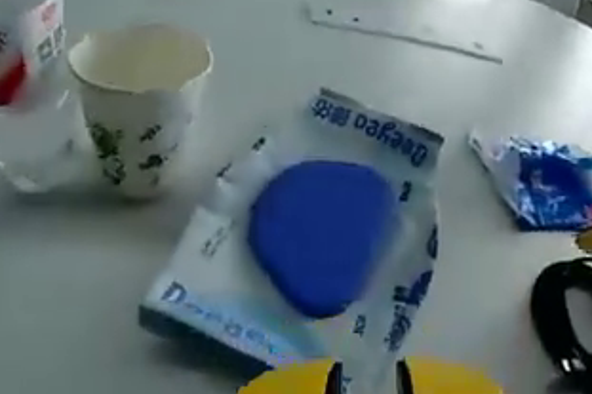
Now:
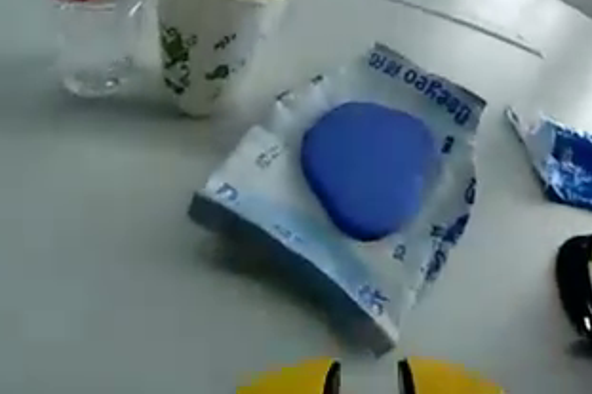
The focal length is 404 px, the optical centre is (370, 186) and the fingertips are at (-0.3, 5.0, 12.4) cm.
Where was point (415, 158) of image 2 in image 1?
[371, 215]
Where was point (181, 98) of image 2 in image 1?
[122, 187]
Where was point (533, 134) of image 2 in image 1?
[498, 160]
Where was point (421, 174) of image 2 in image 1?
[378, 231]
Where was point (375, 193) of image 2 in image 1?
[330, 263]
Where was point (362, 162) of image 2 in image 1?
[314, 231]
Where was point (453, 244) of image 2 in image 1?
[418, 306]
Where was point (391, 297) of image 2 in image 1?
[354, 377]
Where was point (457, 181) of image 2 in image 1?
[418, 231]
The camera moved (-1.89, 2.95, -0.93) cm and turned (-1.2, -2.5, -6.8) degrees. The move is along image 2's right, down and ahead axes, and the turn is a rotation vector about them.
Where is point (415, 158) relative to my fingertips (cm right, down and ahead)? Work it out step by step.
Match in image 1: (371, 215)
Lens distortion: small
Corrected for the turn = (371, 215) rotated by (1.2, 2.5, 6.8) degrees = (386, 208)
Parallax in y = 208 - 158 = 50 px
Pixels from centre = 208 - 186 = 22 px
Depth = (focal length × move down - pixels from centre × move ahead) / parallax = (404 × 2.95 - 22 × (-0.93)) / 50 = (1191.8 - (-20.46)) / 50 = 1212.26 / 50 = 24.2 cm
Right of the camera = (x - centre x) × depth / focal length = (415 - 370) × 24.2 / 404 = 2.7 cm
Down from the camera = (y - centre y) × depth / focal length = (158 - 186) × 24.2 / 404 = -1.7 cm
Offset = (right, down, depth) - fingertips = (2.7, -1.7, 24.2) - (-0.3, 5.0, 12.4) = (3.0, -6.7, 11.8) cm
Between the fingers? no
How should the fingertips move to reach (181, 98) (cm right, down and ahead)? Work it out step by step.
Match in image 1: (122, 187)
Lens distortion: too large to triangulate
Depth by eye ≈ 19.9 cm
Right of the camera ≈ -10.3 cm
Down from the camera ≈ -4.8 cm
Offset = (right, down, depth) - fingertips = (-10.3, -4.8, 19.9) - (-0.3, 5.0, 12.4) = (-10.0, -9.8, 7.5) cm
Between the fingers? no
